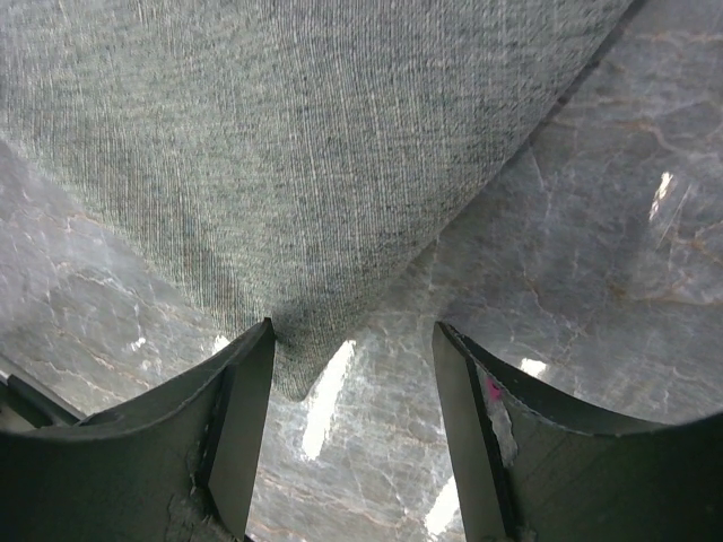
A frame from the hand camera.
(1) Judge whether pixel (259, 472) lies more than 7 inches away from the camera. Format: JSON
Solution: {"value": true}
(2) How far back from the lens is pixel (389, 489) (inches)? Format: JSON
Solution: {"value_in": 8}
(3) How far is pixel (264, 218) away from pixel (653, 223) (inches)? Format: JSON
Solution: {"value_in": 4}
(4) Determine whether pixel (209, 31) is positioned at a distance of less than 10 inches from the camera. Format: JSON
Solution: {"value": true}
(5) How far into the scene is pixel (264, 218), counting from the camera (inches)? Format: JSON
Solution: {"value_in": 6}
